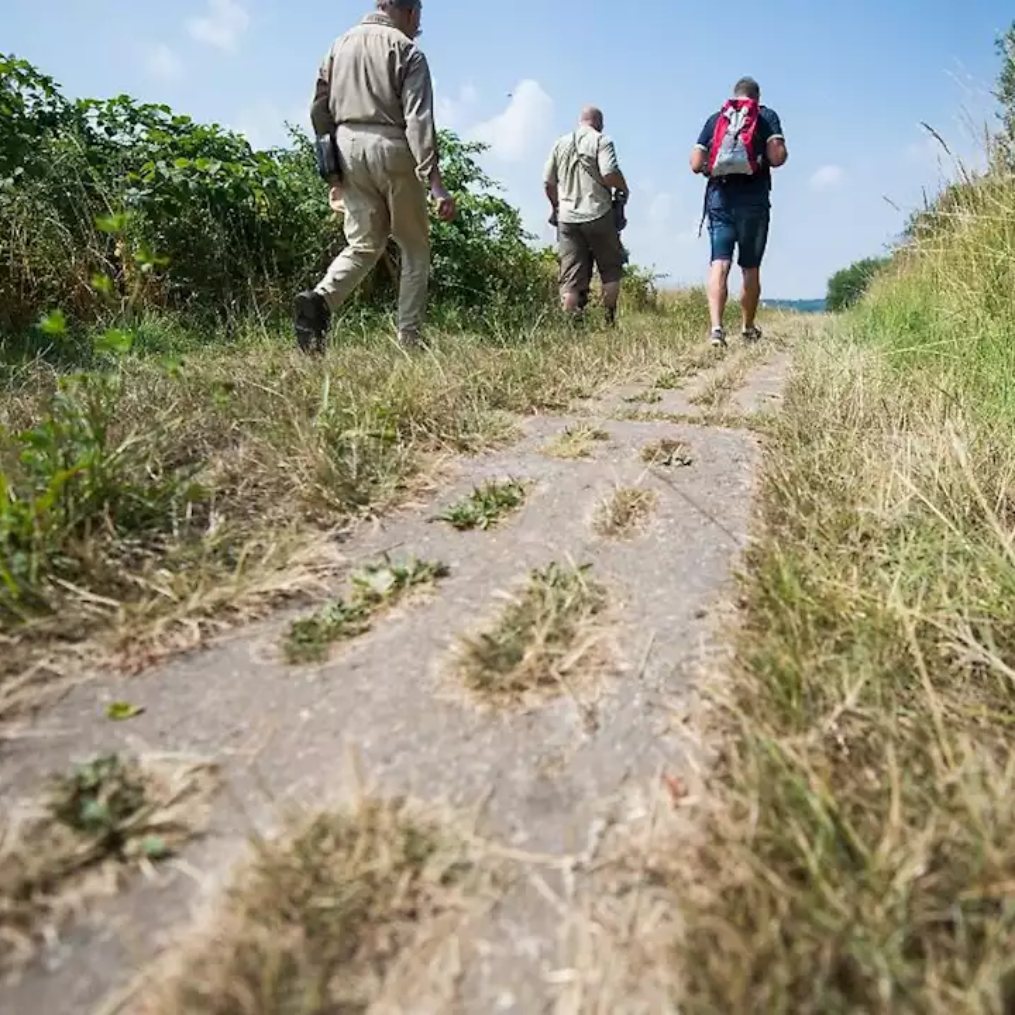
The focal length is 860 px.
(1) Roughly how far is the khaki trousers at (381, 219) from the beige shirt at (378, 89) in the actual scene?
Solution: 0.60 m
(2) Do you know how wide the beige shirt at (378, 89) is?
Solution: 0.63 m
(3) The khaki trousers at (381, 219) — depth?
Solution: 4.36 m
(4) Does the khaki trousers at (381, 219) fit in 0.3 m of space side to side? Yes or no?
Solution: no
(5) Longest visible extent of the khaki trousers at (381, 219)?
Solution: 1.03 m
